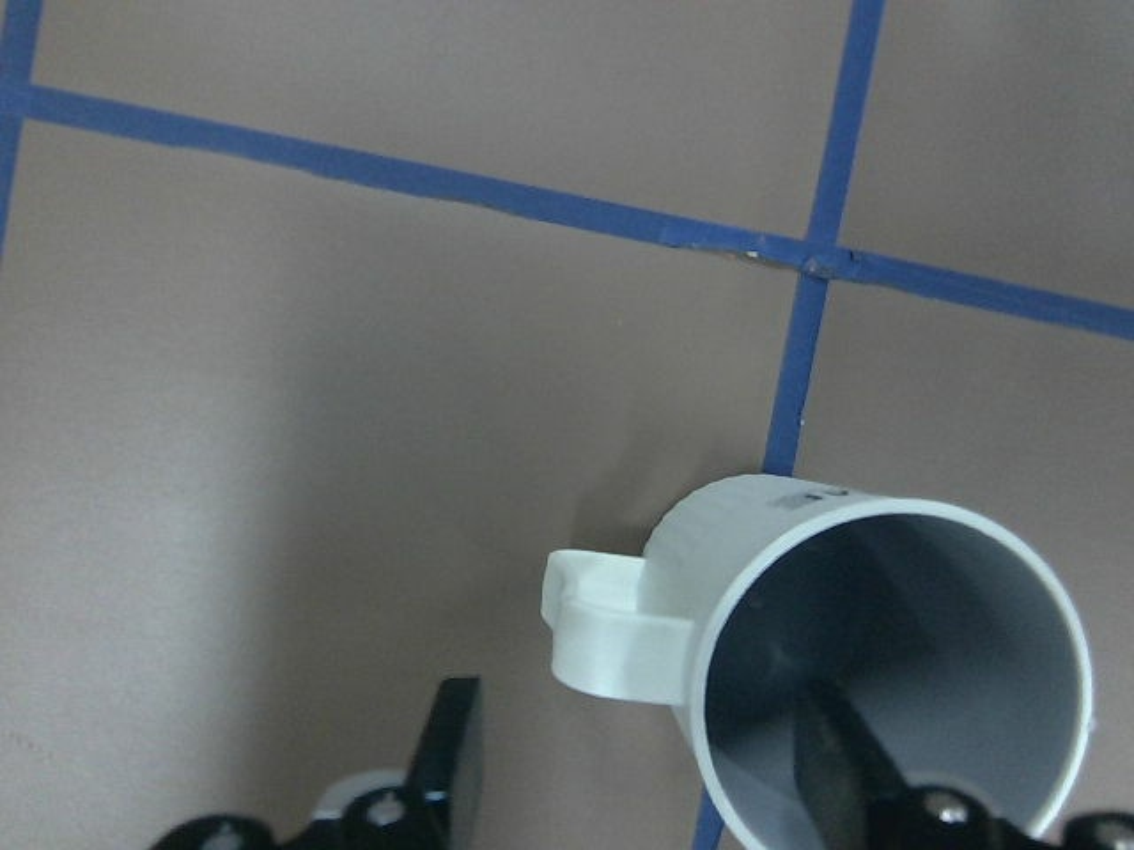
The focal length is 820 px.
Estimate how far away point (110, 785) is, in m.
0.242
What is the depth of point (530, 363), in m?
0.249
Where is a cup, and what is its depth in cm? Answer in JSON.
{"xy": [998, 641], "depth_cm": 18.9}
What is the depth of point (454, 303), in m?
0.247
